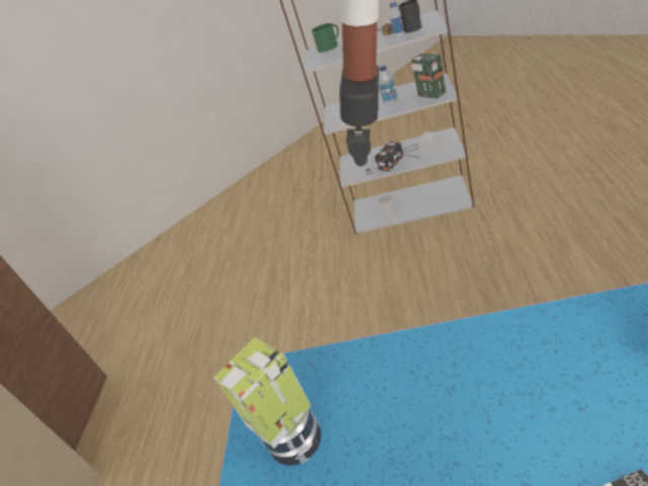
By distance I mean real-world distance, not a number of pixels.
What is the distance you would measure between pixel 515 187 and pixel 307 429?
6.461 ft

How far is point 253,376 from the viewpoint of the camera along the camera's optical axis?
2.144 feet

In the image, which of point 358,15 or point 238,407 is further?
point 238,407

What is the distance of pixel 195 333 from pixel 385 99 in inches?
52.04

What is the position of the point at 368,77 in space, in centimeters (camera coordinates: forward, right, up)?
(60.7, 5.3, 20.0)

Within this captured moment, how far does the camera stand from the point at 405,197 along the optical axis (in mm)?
2564

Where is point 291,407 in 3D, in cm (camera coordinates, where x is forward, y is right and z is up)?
(70.7, -4.6, -23.2)

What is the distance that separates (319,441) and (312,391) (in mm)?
102

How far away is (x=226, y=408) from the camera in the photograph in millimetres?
1859

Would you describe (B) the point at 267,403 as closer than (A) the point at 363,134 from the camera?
No

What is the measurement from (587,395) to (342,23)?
1.954 feet

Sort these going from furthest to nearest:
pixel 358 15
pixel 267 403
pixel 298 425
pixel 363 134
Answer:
pixel 298 425
pixel 267 403
pixel 363 134
pixel 358 15

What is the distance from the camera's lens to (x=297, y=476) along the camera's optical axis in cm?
73.7

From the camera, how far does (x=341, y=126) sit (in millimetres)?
2145

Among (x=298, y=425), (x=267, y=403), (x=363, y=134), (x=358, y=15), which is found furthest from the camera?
(x=298, y=425)

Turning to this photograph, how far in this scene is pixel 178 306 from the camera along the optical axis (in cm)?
242.9

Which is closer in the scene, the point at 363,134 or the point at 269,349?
the point at 363,134

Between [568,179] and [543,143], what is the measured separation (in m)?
0.37

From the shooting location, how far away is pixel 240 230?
2807 millimetres

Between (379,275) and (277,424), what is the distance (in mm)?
1518

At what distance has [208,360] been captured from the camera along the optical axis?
81.91 inches

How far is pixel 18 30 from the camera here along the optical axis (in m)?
2.29

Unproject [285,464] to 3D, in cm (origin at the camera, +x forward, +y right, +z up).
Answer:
(74.9, -5.8, -33.0)
